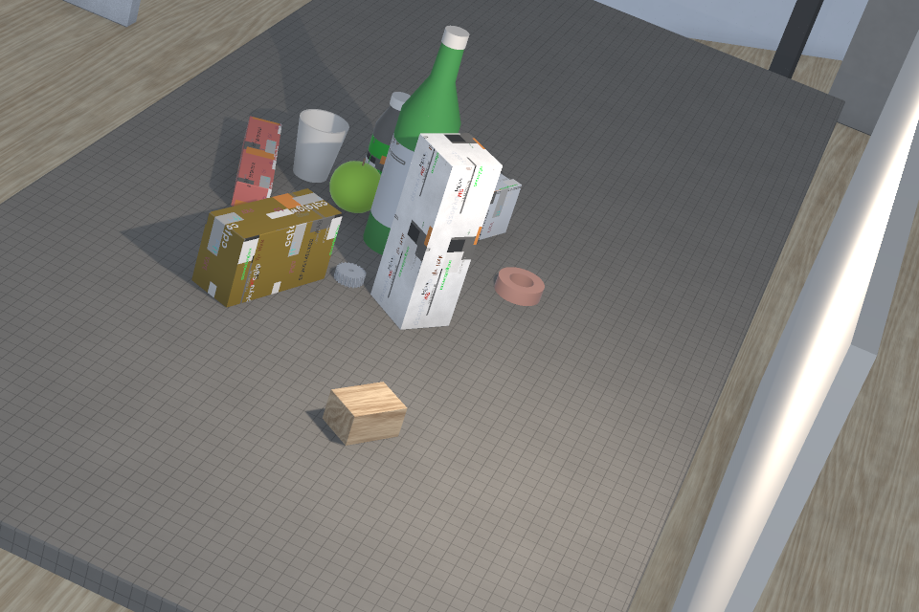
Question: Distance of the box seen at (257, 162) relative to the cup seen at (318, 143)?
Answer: approx. 0.3 ft

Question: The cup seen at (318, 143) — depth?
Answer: approx. 7.6 ft

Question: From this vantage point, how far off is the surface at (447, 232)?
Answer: approx. 6.7 ft

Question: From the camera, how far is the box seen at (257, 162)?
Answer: approx. 7.4 ft

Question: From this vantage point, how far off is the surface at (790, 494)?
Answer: approx. 4.4 ft

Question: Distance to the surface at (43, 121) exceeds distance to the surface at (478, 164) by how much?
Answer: approx. 5.1 ft

